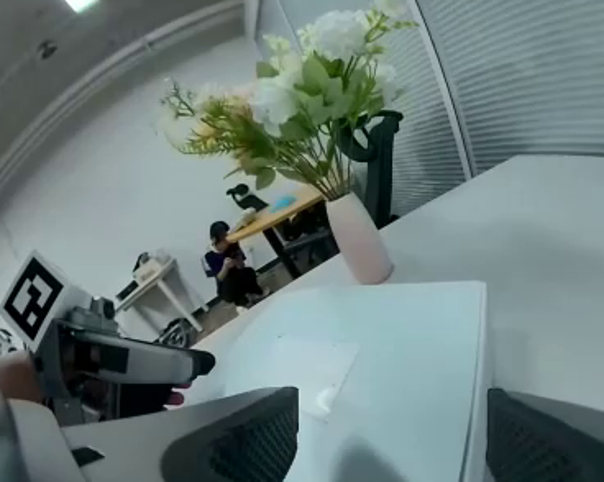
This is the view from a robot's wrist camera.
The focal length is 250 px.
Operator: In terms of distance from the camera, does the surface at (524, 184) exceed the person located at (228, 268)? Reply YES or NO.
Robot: NO
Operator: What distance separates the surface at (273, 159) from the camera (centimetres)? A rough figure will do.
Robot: 29 centimetres
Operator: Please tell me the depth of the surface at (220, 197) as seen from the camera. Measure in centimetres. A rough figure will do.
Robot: 300 centimetres
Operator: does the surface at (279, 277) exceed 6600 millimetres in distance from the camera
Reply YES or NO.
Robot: NO
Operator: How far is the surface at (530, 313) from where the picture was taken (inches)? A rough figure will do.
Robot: 6 inches
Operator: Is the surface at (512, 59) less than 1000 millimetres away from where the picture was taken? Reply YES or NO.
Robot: YES
